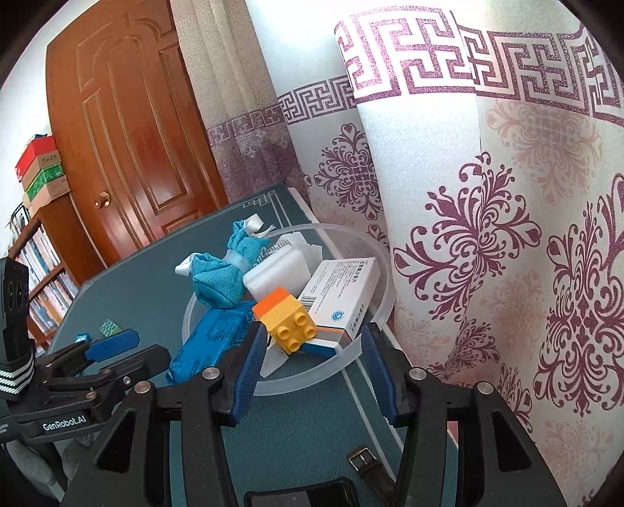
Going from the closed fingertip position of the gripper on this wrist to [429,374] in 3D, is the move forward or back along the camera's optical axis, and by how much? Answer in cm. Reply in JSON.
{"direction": "back", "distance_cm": 5.5}

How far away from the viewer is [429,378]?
0.072 metres

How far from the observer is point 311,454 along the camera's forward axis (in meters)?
0.130

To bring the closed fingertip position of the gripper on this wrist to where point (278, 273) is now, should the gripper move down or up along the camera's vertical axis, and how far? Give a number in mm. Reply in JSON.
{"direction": "up", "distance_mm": 28}

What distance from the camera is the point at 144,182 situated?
2.535ft

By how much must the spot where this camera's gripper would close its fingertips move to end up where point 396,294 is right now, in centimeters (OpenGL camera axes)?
(6.0, 1.4, -3.7)

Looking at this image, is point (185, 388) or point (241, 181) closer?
point (185, 388)

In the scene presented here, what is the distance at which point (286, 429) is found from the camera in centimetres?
15.0

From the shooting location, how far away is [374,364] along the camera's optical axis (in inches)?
3.63

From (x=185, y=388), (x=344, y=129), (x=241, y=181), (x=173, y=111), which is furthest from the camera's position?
(x=173, y=111)

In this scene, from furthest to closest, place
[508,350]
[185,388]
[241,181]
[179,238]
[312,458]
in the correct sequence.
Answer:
[241,181]
[179,238]
[508,350]
[312,458]
[185,388]

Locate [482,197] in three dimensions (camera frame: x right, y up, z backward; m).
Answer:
(0.093, 0.036, -0.104)

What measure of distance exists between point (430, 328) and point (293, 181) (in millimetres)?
523

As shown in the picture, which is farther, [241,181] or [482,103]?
[241,181]

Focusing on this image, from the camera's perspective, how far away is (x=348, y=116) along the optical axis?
273mm

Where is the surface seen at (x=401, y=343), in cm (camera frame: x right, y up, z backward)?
(7.7, -6.9, -19.1)

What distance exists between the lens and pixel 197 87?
1.355 feet

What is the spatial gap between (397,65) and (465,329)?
9.41 inches

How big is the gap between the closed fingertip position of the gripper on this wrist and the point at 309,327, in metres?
0.044

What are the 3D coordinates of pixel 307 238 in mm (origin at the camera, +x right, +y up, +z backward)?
(-7, 34, -317)

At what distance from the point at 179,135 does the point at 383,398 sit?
1023mm

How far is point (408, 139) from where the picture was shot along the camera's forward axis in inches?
3.78

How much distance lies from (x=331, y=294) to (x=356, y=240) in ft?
0.288

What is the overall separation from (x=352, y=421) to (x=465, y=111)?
0.201 meters

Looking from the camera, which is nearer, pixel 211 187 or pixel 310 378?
pixel 310 378

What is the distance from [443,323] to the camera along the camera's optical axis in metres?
0.153

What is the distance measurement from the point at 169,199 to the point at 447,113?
1032mm
